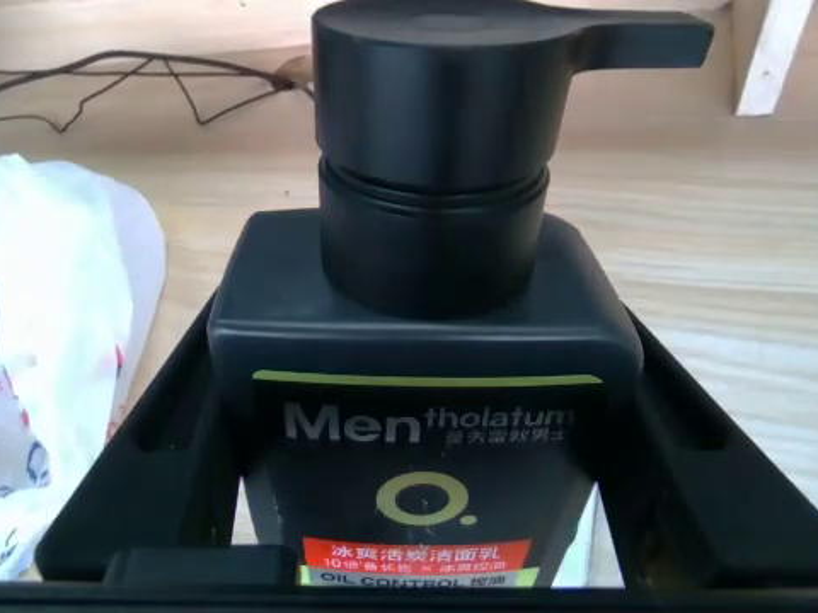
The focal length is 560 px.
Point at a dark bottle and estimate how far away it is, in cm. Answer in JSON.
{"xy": [428, 349], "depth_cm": 8.2}
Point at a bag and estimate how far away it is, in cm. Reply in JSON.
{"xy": [7, 246], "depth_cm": 34.6}
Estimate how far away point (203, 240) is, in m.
0.39
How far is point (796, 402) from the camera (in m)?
0.23
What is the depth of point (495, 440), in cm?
9.0
